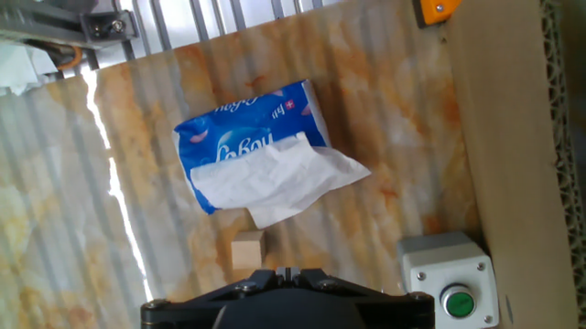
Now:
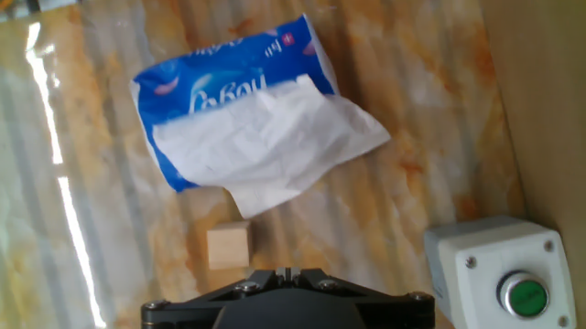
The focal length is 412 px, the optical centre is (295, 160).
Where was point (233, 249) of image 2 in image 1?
[250, 255]
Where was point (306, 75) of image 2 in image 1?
[303, 133]
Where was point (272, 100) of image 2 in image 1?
[277, 152]
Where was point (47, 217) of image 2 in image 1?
[112, 224]
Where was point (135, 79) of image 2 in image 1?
[176, 129]
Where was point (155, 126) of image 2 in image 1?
[191, 170]
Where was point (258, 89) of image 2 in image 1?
[267, 144]
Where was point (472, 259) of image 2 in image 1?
[422, 274]
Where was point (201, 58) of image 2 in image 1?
[225, 115]
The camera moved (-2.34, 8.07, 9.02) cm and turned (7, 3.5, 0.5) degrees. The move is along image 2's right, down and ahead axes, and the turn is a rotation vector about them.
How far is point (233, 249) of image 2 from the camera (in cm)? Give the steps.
Same point in image 1: (250, 255)
Lens distortion: small
Corrected for the turn = (250, 255) rotated by (-7, -3.5, -0.5) degrees = (223, 311)
Disparity in y = 311 - 249 = 62 px
Pixels from centre = 311 - 160 = 151 px
Depth = (focal length * move down - pixels from centre * move ahead) / disparity = (412 * 8.07 - 151 * 9.02) / 62 = (3324.84 - 1362.02) / 62 = 1962.82 / 62 = 31.7 cm
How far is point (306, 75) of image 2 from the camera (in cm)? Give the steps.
Same point in image 1: (303, 133)
Lens distortion: small
Corrected for the turn = (303, 133) rotated by (-7, -3.5, -0.5) degrees = (278, 183)
Disparity in y = 183 - 75 = 108 px
Pixels from centre = 183 - 160 = 23 px
Depth = (focal length * move down - pixels from centre * move ahead) / disparity = (412 * 8.07 - 23 * 9.02) / 108 = (3324.84 - 207.46) / 108 = 3117.38 / 108 = 28.9 cm
